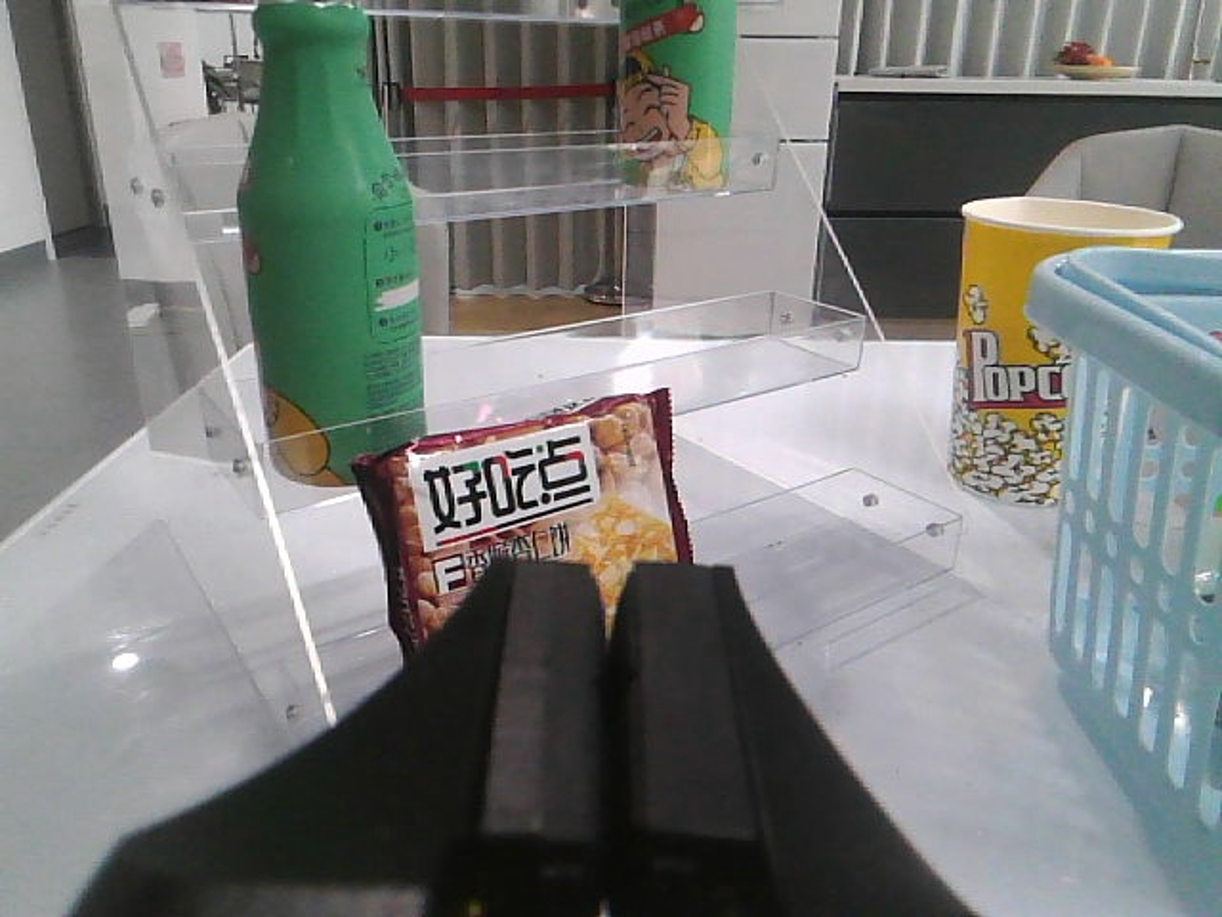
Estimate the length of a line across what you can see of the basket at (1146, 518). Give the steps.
Physical size ≈ 22.1 cm
Opposite edges: (1123, 247), (1123, 789)
Size in the image = 789 − 247 = 542 px
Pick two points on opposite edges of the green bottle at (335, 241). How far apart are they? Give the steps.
Physical size ≈ 6.3 cm
Opposite edges: (244, 247), (415, 236)
Size in the image = √((415 − 244)² + (247 − 236)²) = 171 px
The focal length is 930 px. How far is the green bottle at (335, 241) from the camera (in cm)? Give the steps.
Depth = focal length × physical size ÷ size in the image = 930 × 6.3 ÷ 171 = 34.3 cm
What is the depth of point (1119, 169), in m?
1.58
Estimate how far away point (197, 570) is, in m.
0.52
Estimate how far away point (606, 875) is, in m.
0.07
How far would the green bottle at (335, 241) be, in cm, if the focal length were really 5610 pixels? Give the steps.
Depth = focal length × physical size ÷ size in the image = 5610 × 6.3 ÷ 171 = 206.7 cm
